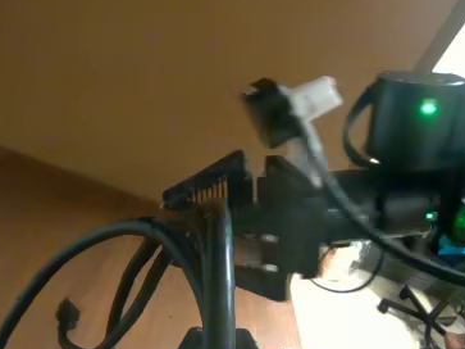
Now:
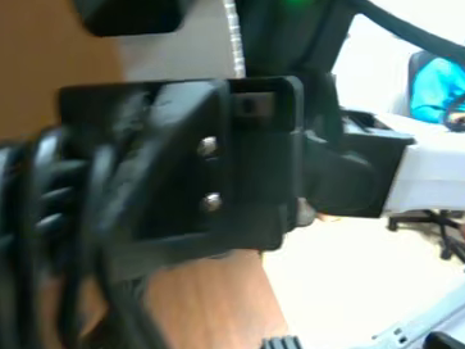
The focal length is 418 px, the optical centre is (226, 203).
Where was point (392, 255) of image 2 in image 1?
[379, 335]
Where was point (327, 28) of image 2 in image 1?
moved
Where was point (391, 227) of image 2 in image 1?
[381, 308]
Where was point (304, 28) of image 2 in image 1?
moved
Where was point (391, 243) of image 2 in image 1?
[378, 323]
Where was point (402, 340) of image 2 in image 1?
out of view
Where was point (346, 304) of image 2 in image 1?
out of view
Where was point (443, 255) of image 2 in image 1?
out of view
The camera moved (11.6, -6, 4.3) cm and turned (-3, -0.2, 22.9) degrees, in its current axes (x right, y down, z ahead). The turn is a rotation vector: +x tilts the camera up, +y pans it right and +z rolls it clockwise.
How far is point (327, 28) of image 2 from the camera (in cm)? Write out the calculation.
In image 1: it moved, so can't triangulate
Estimated depth ≈ 23.0 cm
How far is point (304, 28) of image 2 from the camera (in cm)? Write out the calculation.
In image 1: it moved, so can't triangulate
Estimated depth ≈ 22.7 cm
